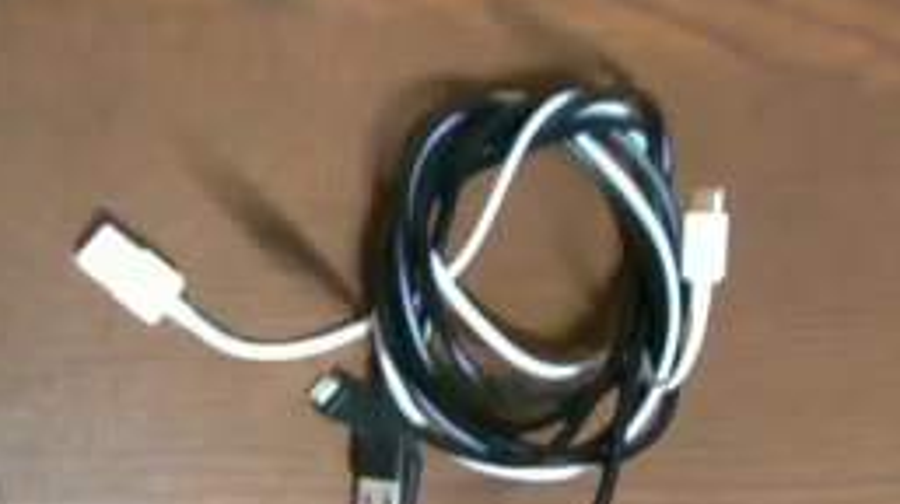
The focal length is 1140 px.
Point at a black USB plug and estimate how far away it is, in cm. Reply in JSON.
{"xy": [383, 449], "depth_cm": 32.1}
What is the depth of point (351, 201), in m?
0.332
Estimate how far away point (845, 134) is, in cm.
41.9
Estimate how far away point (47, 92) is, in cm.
29.4
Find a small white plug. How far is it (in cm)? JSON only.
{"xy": [141, 278], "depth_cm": 30.2}
